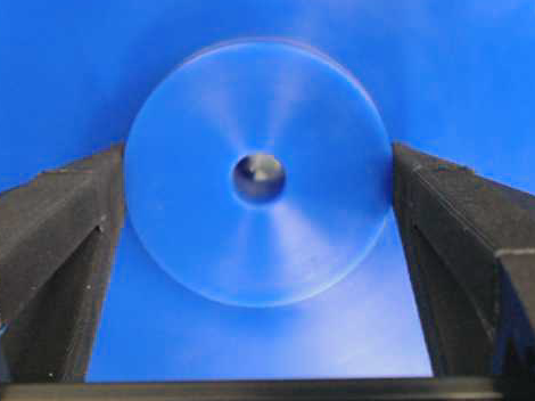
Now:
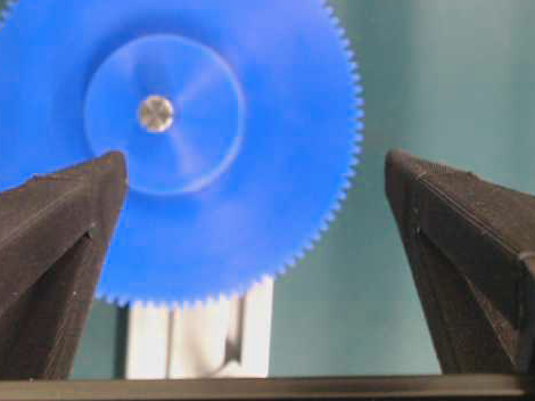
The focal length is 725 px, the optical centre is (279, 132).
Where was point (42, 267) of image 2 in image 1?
on the gripper
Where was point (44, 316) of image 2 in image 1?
on the gripper
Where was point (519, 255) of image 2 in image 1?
on the gripper
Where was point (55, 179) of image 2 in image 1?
on the gripper
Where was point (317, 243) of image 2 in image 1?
hidden
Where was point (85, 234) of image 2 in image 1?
on the gripper
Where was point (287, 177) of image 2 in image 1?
hidden
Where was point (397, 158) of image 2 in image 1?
on the gripper
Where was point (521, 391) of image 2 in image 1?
on the gripper
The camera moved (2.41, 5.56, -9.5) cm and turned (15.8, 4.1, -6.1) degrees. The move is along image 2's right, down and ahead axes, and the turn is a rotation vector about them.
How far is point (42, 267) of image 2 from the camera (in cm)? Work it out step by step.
Match in image 1: it moves with the camera, so can't triangulate
Depth ≈ 12.0 cm
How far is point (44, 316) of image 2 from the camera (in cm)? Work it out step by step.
Match in image 1: it moves with the camera, so can't triangulate
Depth ≈ 13.1 cm
